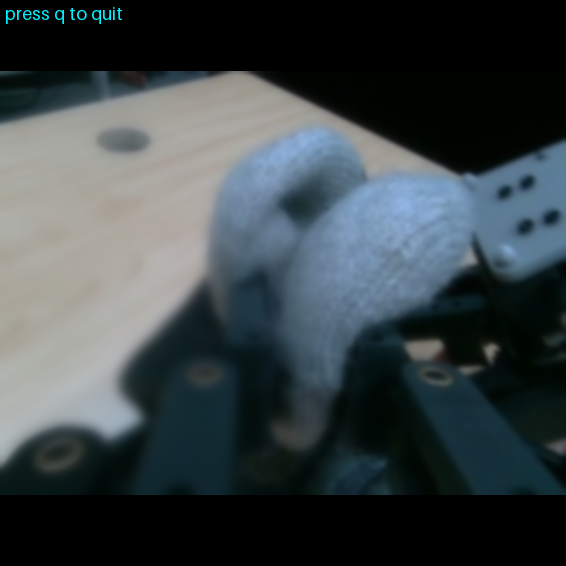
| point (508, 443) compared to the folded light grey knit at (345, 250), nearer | point (508, 443) |
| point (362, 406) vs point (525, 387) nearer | point (362, 406) |
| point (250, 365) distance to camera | 78 millimeters |
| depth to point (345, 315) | 82 millimeters |
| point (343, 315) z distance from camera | 82 millimeters |
